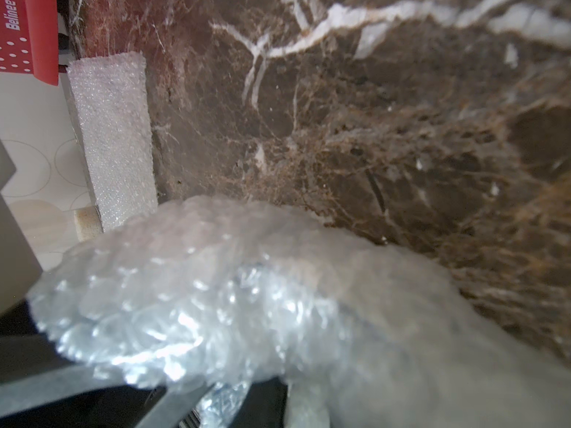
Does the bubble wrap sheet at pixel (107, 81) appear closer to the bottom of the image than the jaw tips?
no
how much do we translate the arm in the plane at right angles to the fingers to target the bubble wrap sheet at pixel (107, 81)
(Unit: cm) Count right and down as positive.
(-21.0, -8.2)
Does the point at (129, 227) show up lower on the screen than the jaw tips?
no
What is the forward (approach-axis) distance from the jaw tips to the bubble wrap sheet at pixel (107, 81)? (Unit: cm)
21.7
